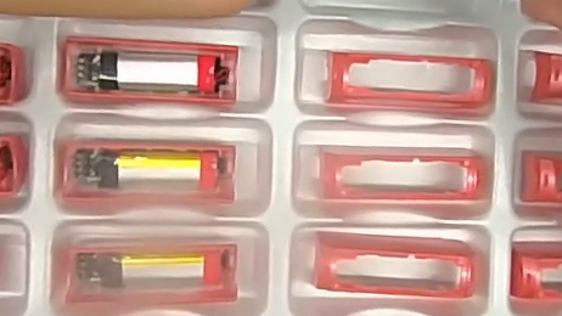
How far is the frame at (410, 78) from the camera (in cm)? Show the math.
Opposite edges: (326, 79), (494, 85)
Real span ≈ 8.2 cm
Apparent span = √((494 − 326)² + (85 − 79)²) = 168 px
Focal length ≈ 700 px
Depth = focal length × real span / apparent span = 700 × 8.2 / 168 = 34.2 cm
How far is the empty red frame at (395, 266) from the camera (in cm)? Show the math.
Opposite edges: (313, 261), (478, 271)
Real span ≈ 8.2 cm
Apparent span = √((478 − 313)² + (271 − 261)²) = 165 px
Depth = focal length × real span / apparent span = 700 × 8.2 / 165 = 34.8 cm
